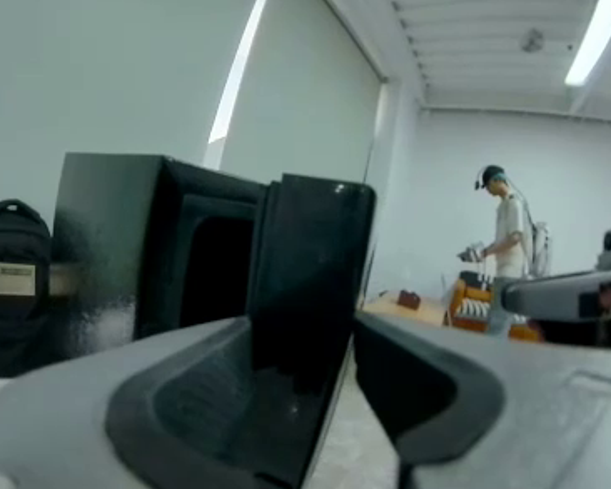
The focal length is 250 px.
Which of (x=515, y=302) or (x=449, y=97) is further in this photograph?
(x=449, y=97)

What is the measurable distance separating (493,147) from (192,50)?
364.6 cm

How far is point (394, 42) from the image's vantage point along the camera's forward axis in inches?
76.87

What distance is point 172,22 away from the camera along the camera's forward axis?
0.682 m

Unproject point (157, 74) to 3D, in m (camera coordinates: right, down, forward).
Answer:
(-0.572, -0.636, 0.732)

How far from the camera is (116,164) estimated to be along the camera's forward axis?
15.8 cm

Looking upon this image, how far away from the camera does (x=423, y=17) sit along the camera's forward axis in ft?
5.408

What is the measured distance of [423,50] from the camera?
2157 mm

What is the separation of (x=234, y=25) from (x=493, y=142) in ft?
11.362

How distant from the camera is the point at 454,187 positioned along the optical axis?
3071 mm

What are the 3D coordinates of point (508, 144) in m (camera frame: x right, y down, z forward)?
(2.739, -1.209, 2.693)

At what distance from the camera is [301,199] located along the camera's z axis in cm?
10.0

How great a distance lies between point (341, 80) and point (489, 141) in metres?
2.440

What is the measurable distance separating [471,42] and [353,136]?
1.646 m

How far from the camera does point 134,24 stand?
0.580 metres

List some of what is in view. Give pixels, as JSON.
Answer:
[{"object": "person", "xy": [510, 237]}]

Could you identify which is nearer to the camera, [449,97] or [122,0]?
[122,0]

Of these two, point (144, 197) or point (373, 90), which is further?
point (373, 90)
